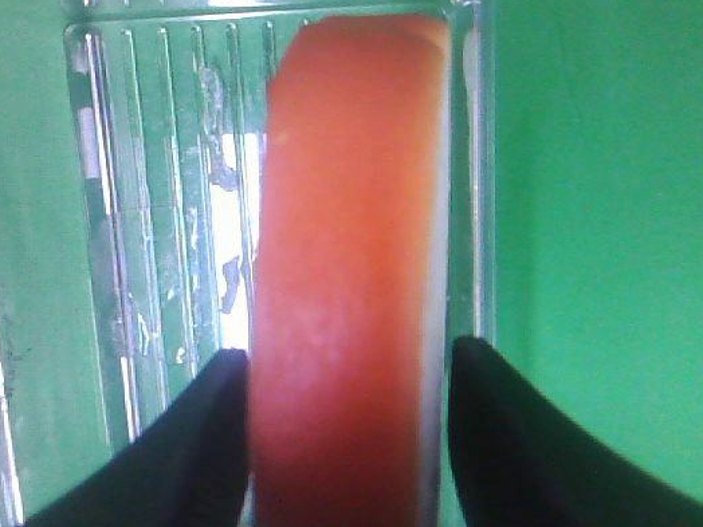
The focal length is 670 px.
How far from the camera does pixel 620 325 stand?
0.208 metres

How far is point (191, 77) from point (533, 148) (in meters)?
0.105

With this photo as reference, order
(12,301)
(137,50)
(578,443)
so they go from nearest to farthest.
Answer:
(578,443), (137,50), (12,301)

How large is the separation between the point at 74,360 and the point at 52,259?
0.117 ft

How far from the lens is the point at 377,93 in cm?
9.6

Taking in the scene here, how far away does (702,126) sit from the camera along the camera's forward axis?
19.0cm

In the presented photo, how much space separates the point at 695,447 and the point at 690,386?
0.020 m

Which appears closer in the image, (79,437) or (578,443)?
(578,443)

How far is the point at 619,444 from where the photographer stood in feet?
0.715

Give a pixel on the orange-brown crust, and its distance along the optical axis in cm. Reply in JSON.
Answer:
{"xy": [346, 283], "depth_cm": 9.5}

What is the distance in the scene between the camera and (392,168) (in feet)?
0.313

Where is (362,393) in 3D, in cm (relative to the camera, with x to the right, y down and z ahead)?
(0.2, 1.8, 9.6)

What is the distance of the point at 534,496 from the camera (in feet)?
0.267

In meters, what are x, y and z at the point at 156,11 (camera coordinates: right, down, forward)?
(-0.059, -0.076, 0.197)

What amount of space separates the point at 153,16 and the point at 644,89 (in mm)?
145

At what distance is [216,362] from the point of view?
0.111 metres

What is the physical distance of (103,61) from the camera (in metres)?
0.203
